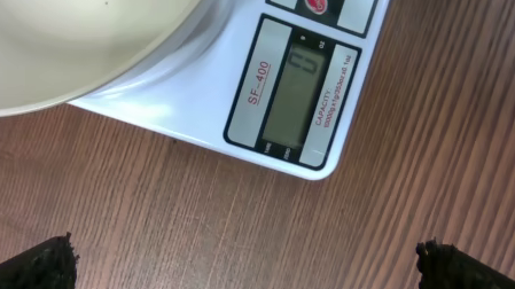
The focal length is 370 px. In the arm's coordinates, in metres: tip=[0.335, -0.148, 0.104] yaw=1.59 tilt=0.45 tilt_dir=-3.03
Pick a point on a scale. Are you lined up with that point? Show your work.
Scale: at (249, 94)
Spot straight below the gripper: (265, 186)
Error right in the picture ~ -0.008 m
Error up in the picture ~ 0.050 m
Picture right, in the arm's axes = (cos(yaw), sin(yaw)) = (cos(1.59), sin(1.59)) = (-0.019, 1.000)
Picture up, in the arm's axes = (-sin(yaw), cos(yaw)) = (-1.000, -0.019)
Move = error right * picture right + error up * picture up = -0.008 * (-0.019, 1.000) + 0.050 * (-1.000, -0.019) = (-0.050, -0.009) m
Goal = tip + move = (0.335, -0.148) + (-0.050, -0.009) = (0.285, -0.157) m
Distance to move = sqrt((-0.050)**2 + (-0.009)**2) = 0.051 m
Lined up (within 0.02 m)? 0.051 >= 0.02, so no
